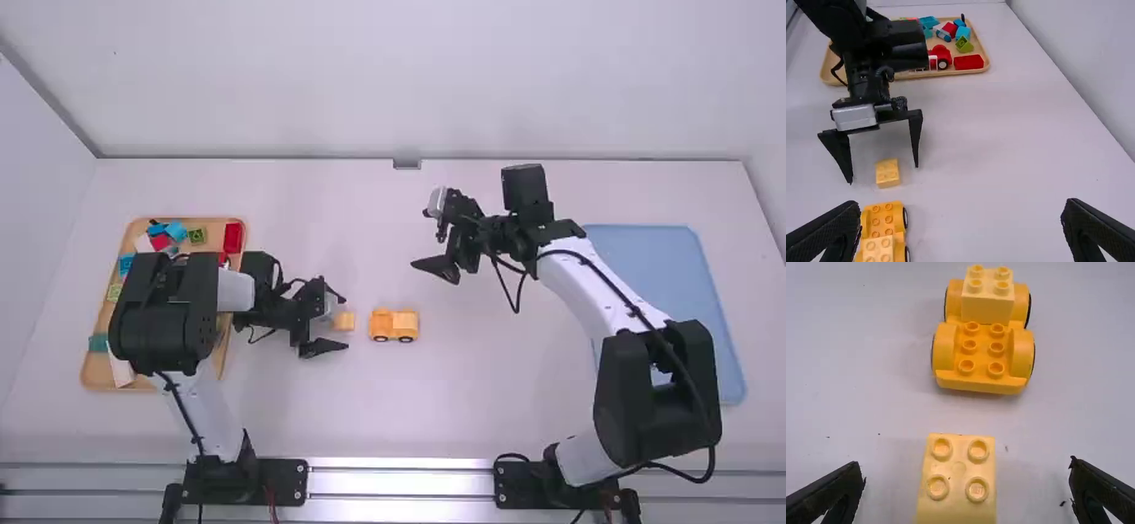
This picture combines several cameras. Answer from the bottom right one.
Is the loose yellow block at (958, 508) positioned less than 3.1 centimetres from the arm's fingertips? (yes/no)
Yes.

